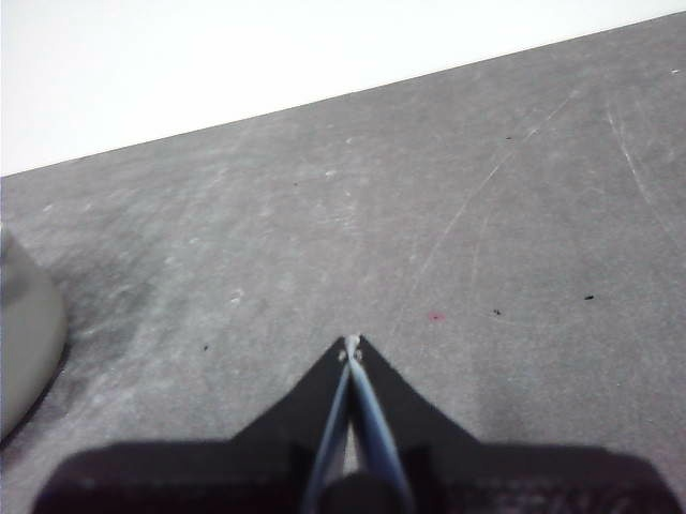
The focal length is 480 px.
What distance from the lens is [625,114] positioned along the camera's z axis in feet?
1.493

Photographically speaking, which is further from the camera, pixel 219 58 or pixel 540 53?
pixel 219 58

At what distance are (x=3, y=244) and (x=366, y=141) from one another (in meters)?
0.384

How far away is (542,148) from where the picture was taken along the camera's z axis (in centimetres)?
44.1

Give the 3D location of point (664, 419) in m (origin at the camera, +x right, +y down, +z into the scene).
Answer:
(0.137, 0.072, 0.213)

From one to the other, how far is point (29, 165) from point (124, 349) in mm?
669

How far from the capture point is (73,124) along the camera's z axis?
2.609 ft

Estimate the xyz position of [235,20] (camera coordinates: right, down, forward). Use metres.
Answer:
(-0.166, -0.335, 0.693)

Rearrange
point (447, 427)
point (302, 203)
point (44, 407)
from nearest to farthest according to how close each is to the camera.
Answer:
1. point (447, 427)
2. point (44, 407)
3. point (302, 203)

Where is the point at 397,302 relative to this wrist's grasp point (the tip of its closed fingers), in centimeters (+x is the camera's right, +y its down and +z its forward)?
(3.0, 0.5, 18.7)

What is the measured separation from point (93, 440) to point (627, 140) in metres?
0.459

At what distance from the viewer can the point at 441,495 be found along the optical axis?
5.3 centimetres

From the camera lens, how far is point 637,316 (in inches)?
10.31

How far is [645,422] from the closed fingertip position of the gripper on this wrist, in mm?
160

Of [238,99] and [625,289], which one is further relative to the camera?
[238,99]

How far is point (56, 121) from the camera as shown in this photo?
0.794 m

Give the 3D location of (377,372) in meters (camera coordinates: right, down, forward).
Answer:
(0.006, 0.026, 0.106)

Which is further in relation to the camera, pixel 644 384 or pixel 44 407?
pixel 44 407

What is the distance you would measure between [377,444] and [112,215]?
566 millimetres

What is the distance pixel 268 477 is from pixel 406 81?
0.719 m

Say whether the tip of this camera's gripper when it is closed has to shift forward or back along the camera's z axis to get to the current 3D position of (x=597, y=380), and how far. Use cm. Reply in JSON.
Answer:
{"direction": "forward", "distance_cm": 10.3}

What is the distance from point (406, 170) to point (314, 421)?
409 millimetres

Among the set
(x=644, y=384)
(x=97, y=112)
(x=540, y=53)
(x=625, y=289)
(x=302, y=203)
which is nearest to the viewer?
(x=644, y=384)

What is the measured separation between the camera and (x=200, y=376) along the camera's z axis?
31.0cm

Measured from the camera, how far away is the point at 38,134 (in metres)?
0.809

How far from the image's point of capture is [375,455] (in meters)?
0.091

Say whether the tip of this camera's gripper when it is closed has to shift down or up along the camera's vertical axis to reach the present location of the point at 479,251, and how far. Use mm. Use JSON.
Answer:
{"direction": "up", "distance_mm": 29}
